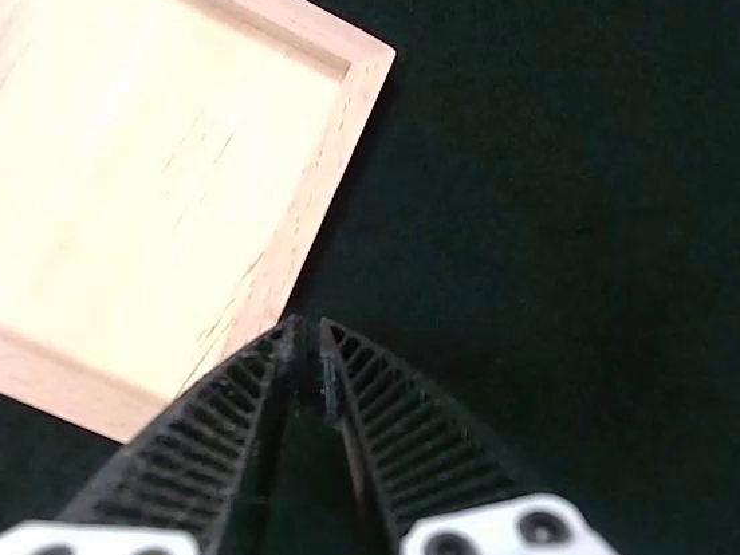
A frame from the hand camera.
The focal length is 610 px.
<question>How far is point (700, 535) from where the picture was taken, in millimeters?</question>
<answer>179 millimeters</answer>
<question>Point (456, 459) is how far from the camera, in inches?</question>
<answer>3.7 inches</answer>
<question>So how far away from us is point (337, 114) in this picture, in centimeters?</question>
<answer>16.4 centimeters</answer>
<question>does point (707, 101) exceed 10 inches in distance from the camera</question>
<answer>Nope</answer>
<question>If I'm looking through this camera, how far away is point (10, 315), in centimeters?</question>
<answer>14.1 centimeters</answer>
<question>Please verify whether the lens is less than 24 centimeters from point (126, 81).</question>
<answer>Yep</answer>
